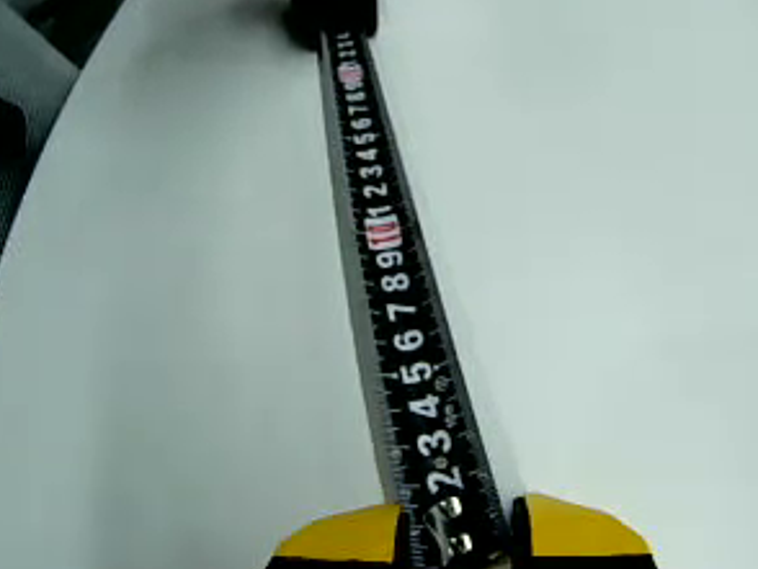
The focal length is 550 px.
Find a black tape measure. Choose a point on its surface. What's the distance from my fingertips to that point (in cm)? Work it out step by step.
Where the fingertips would meet: at (477, 485), depth ≈ 12.5 cm
Black tape measure: at (431, 446), depth ≈ 12.9 cm
Ahead = object depth - fingertip depth = 12.9 - 12.5 = 0.4 cm
Right of the fingertips ≈ -1.1 cm
Down from the fingertips ≈ -1.0 cm
Straight-line distance = √(ahead² + right² + down²) = √(0.4² + (-1.1)² + (-1.0)²) = 1.5 cm
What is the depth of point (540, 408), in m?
0.14
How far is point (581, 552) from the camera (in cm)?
7.8
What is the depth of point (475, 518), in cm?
11.6
